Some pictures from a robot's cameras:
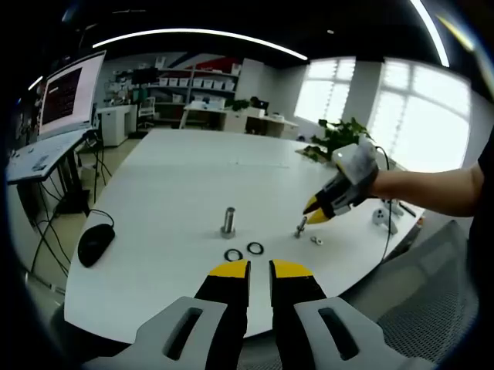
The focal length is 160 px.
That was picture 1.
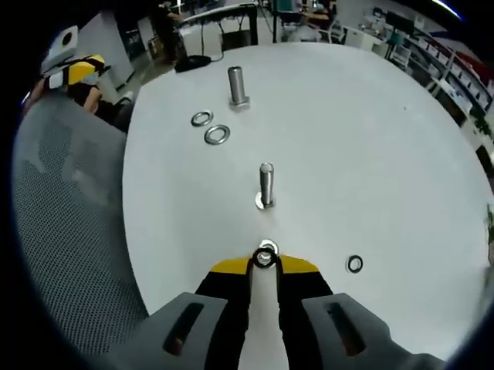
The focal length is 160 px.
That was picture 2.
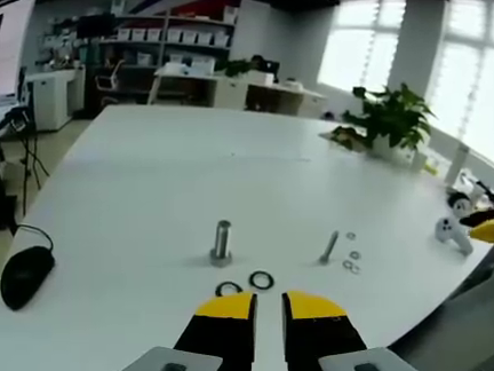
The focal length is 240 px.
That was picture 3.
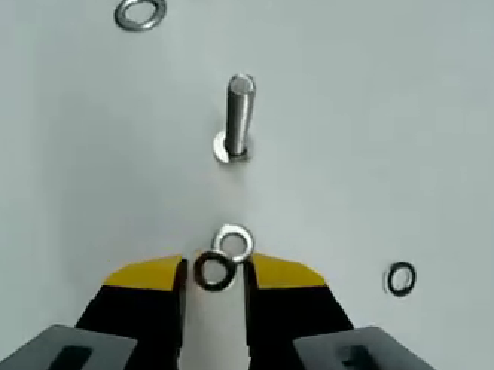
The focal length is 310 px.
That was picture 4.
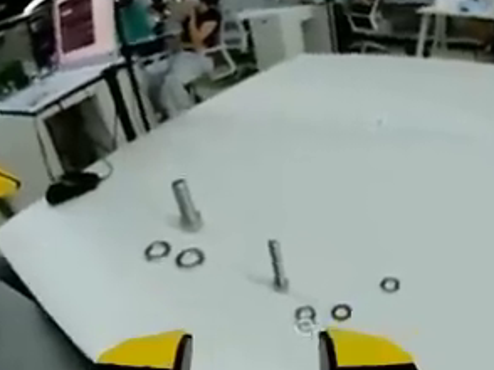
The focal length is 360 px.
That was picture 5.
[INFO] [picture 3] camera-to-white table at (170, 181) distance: 50cm.
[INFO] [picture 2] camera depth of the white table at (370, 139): 19cm.
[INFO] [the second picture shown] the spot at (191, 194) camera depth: 17cm.
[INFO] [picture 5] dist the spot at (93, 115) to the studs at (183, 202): 224cm.
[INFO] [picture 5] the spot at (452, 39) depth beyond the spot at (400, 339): 366cm.
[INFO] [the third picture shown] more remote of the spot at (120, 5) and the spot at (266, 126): The spot at (120, 5).
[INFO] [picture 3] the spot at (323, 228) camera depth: 45cm.
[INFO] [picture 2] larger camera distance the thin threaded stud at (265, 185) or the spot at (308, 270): The thin threaded stud at (265, 185).
